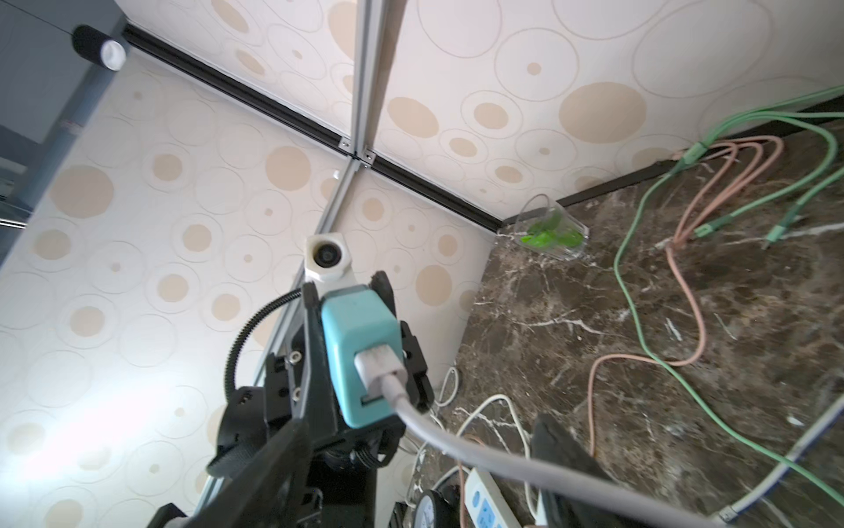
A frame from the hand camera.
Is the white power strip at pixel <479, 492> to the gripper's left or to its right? Pretty sure it's right.
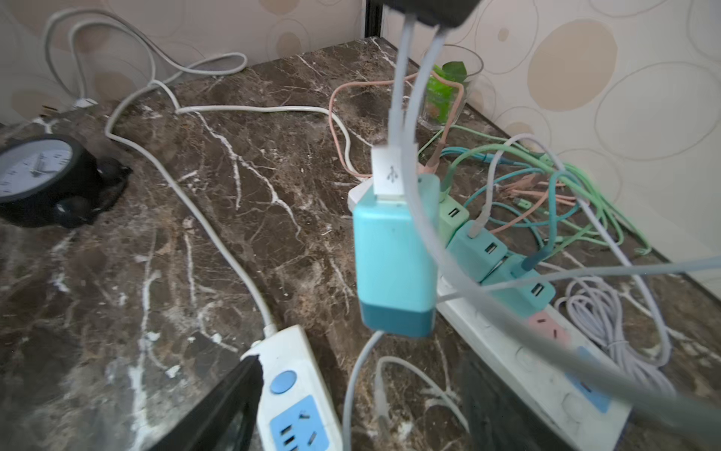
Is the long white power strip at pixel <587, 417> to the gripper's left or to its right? Pretty sure it's right.
